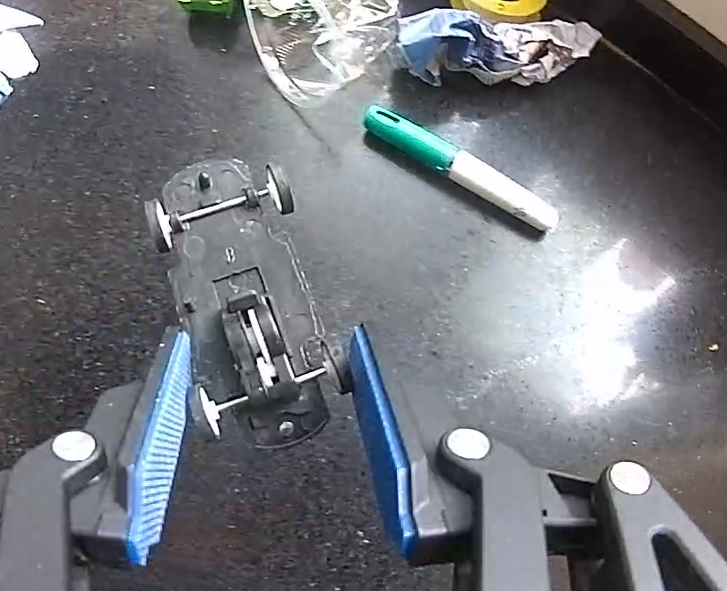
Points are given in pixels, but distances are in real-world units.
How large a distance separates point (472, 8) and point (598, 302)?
0.555ft

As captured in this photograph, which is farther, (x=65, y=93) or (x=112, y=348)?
(x=65, y=93)

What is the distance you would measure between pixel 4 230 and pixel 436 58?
23.3cm

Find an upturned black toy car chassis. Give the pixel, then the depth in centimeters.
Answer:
[242, 285], 13.2 centimeters

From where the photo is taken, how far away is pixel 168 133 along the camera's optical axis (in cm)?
25.0

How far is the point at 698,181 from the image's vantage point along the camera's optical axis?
0.844 ft

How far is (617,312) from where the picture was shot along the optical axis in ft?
0.761

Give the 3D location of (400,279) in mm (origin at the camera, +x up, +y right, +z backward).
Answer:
(7, 16, -232)

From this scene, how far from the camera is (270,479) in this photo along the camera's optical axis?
20.3cm

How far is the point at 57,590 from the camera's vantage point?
0.049 metres

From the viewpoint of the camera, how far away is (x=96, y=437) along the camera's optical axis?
0.259ft

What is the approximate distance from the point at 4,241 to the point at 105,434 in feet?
0.665

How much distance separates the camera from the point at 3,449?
0.195 metres

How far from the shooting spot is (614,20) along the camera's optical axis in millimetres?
269

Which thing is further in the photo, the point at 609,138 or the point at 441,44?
the point at 609,138

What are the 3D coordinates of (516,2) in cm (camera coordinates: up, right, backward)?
(15.8, 9.2, -26.6)

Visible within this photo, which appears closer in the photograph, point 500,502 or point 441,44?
point 500,502

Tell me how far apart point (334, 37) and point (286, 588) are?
252mm
